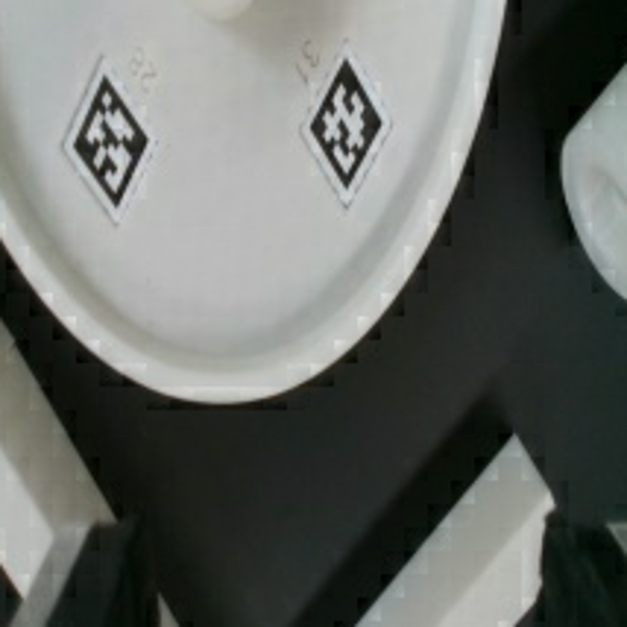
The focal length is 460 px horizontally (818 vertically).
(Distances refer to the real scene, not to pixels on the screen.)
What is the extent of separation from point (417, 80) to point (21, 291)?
16.2 cm

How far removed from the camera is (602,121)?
163 millimetres

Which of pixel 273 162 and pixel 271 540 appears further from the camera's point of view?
pixel 271 540

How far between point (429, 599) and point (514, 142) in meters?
0.110

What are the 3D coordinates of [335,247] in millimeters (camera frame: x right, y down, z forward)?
(9, -15, 183)

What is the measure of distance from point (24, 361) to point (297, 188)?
0.381 feet

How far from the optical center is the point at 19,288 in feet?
0.608

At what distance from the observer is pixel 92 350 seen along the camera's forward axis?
0.178 meters

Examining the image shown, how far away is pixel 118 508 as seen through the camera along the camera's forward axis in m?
0.202

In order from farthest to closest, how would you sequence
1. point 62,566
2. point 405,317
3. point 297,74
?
point 405,317 > point 297,74 > point 62,566

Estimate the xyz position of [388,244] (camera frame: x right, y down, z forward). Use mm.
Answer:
(30, -15, 184)

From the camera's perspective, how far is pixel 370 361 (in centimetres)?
19.6

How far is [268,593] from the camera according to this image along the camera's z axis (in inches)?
8.34

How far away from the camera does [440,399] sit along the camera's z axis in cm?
19.9

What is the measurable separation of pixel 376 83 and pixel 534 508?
0.112 meters

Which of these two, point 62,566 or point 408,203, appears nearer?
point 62,566

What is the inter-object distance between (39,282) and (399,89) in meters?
0.139

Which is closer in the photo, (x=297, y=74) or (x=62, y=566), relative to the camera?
(x=62, y=566)

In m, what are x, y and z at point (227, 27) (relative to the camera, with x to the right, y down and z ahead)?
(-0.031, -0.058, 0.169)

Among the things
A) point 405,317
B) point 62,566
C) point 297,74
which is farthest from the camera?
point 405,317

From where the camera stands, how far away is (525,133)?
0.183 metres

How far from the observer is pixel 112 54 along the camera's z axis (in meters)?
0.168

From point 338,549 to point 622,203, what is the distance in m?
0.140
